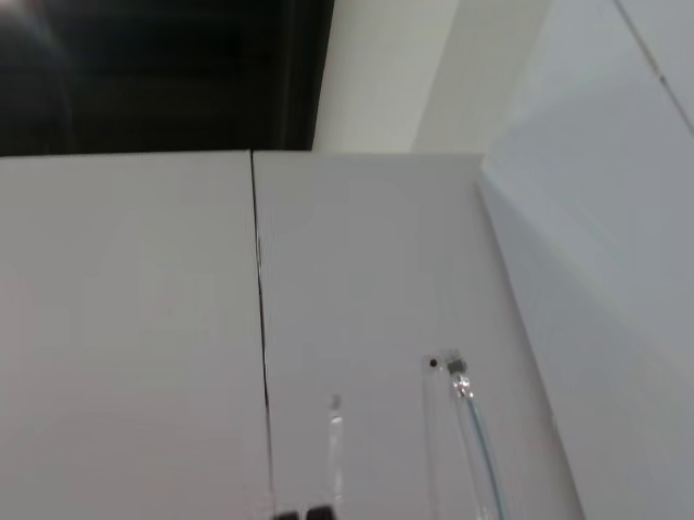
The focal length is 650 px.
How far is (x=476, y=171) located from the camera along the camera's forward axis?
36.79 inches

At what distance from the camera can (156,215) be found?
79.2 cm

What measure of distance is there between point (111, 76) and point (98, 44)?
0.16 m

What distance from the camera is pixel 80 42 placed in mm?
2962

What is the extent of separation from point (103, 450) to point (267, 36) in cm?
259.2

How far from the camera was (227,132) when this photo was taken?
3297 millimetres

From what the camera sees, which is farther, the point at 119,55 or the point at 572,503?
the point at 119,55

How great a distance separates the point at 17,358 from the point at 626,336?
60.9cm

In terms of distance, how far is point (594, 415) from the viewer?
0.69 metres

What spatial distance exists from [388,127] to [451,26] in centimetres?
42.9

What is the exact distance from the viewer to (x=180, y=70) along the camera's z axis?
3071 mm

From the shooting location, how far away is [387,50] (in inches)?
68.00

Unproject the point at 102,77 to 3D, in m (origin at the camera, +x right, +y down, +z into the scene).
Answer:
(-1.176, -0.862, 3.095)

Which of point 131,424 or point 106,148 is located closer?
point 131,424

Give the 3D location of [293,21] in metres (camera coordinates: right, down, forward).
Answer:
(-0.246, -0.973, 2.668)

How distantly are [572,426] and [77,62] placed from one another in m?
2.96

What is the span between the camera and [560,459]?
2.410ft

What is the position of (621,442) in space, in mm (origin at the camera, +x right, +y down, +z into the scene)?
(264, 179, 655)

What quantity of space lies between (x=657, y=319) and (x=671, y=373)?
0.05 meters

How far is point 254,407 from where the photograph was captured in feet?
2.29
